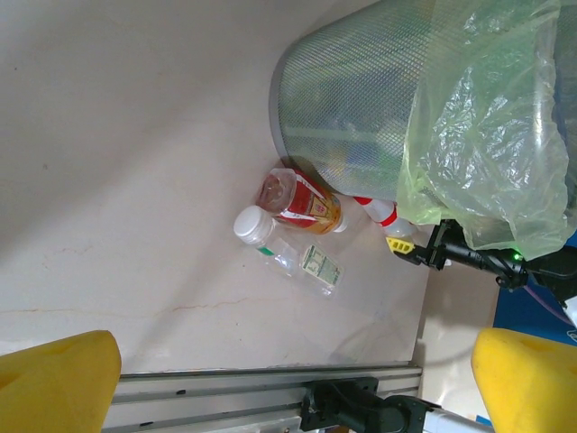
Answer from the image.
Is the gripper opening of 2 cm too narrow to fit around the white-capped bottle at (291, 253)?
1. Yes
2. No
1. Yes

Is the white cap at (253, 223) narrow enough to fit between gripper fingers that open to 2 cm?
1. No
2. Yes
1. No

